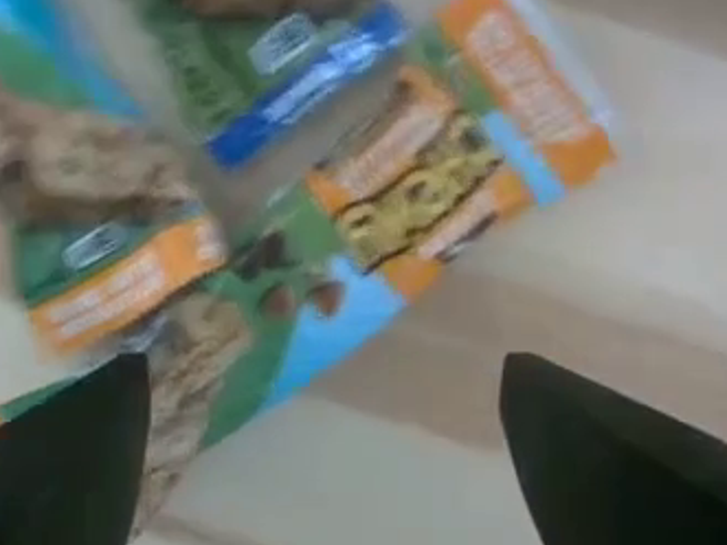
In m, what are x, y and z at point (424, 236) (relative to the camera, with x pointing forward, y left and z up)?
(0.132, -0.011, 0.007)

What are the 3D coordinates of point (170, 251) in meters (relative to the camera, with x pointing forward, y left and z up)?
(0.132, 0.037, 0.004)

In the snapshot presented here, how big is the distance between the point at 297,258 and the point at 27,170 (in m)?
0.053

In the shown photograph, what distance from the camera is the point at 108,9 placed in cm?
13.2

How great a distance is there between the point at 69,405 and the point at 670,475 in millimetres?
65

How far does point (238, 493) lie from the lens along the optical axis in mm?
157

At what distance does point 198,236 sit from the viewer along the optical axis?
0.435 ft

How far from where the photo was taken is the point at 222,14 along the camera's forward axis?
0.404 feet

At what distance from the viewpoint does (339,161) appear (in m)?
0.130

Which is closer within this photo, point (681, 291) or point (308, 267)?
point (308, 267)

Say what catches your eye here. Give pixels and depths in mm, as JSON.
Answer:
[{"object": "orange-and-blue bar", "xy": [435, 190], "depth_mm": 132}]

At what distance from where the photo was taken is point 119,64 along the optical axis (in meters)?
0.134

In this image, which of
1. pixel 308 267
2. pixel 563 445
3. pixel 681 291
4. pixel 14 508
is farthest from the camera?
pixel 681 291

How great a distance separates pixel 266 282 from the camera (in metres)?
0.131

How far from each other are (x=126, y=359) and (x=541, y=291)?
0.287 feet

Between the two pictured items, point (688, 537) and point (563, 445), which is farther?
point (563, 445)

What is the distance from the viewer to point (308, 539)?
16.2 cm
